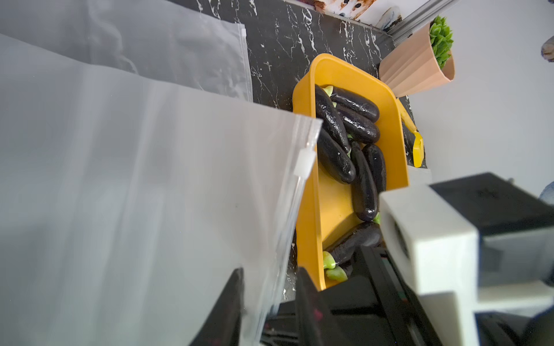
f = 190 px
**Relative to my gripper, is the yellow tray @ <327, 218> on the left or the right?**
Right

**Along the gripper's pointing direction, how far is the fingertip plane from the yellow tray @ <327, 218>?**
About 20.8 cm

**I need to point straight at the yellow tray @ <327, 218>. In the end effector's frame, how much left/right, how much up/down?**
10.2 cm to the right / 14.2 cm down

